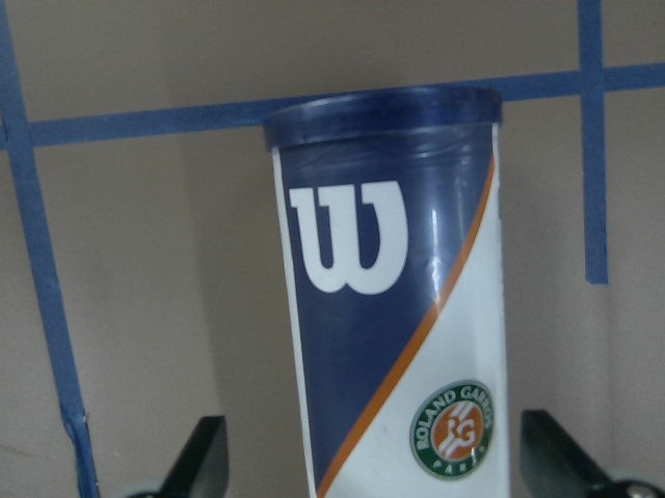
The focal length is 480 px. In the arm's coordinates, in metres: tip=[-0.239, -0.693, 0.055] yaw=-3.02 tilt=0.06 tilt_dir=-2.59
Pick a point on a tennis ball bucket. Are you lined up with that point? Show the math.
Tennis ball bucket: pixel (387, 173)
Spot straight below the gripper: (370, 424)
Offset right in the picture ≈ 0.004 m
Offset up in the picture ≈ 0.081 m
Picture right, in the arm's axes = (cos(yaw), sin(yaw)) = (cos(-3.02), sin(-3.02)) = (-0.993, -0.121)
Picture up, in the arm's axes = (-sin(yaw), cos(yaw)) = (0.121, -0.993)
Move = offset right * picture right + offset up * picture up = 0.004 * (-0.993, -0.121) + 0.081 * (0.121, -0.993) = (0.006, -0.081) m
Goal = tip + move = (-0.239, -0.693) + (0.006, -0.081) = (-0.233, -0.774) m
Length of the move = sqrt(0.006^2 + (-0.081)^2) = 0.081 m
Lined up (within 0.02 m)? 0.081 >= 0.02, so no
